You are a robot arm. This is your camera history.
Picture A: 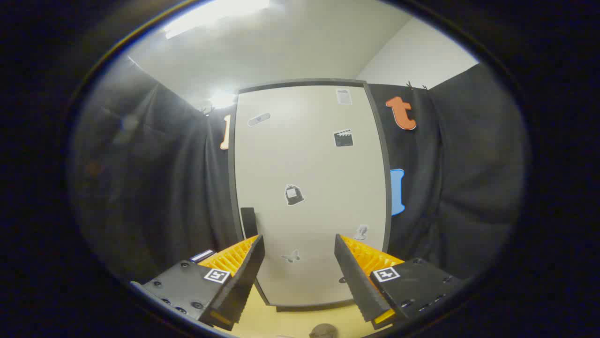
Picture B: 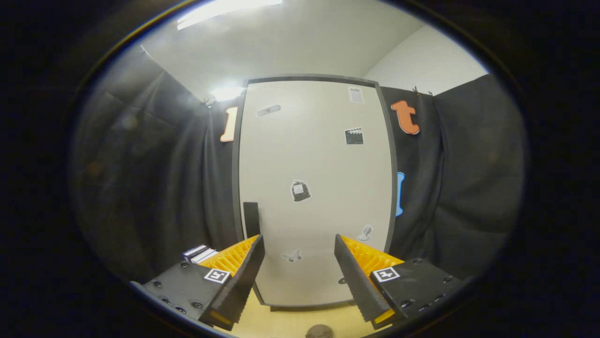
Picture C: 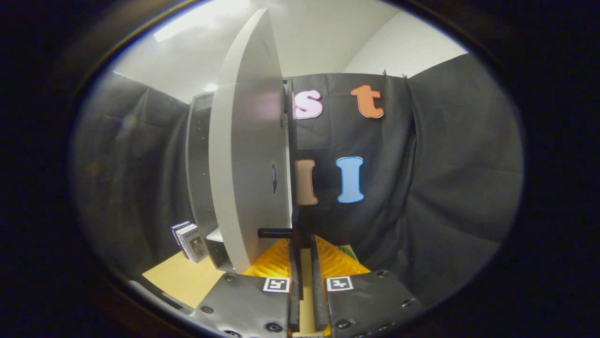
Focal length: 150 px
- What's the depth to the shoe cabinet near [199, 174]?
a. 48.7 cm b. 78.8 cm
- a. 48.7 cm
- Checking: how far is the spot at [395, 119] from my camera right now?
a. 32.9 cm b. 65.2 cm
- b. 65.2 cm
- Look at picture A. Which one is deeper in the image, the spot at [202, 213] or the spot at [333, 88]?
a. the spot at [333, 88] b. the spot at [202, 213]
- b. the spot at [202, 213]
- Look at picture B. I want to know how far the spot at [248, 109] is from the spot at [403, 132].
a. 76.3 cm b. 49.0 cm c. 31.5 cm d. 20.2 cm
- a. 76.3 cm
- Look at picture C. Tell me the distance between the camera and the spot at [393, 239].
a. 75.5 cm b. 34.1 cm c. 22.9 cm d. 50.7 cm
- a. 75.5 cm
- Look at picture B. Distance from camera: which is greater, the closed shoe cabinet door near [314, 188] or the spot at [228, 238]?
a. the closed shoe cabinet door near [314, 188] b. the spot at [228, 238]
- b. the spot at [228, 238]
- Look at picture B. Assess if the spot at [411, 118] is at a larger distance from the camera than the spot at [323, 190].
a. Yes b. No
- a. Yes
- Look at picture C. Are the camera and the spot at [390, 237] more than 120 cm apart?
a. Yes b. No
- b. No
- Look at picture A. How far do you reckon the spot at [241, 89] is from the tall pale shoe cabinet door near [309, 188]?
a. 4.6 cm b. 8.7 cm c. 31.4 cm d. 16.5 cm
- c. 31.4 cm
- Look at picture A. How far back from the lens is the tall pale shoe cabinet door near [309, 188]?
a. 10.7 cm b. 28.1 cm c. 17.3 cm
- b. 28.1 cm
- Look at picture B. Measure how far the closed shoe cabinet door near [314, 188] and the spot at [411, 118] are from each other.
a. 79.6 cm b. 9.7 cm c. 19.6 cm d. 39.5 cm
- a. 79.6 cm
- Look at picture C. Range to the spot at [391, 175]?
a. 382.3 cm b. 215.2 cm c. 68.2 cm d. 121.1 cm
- c. 68.2 cm
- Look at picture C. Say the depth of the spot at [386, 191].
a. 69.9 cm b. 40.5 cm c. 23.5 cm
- a. 69.9 cm
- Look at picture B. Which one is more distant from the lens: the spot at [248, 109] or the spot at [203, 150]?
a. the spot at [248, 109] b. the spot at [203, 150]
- b. the spot at [203, 150]
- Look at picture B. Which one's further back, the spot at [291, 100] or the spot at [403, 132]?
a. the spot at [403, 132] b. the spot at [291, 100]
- a. the spot at [403, 132]
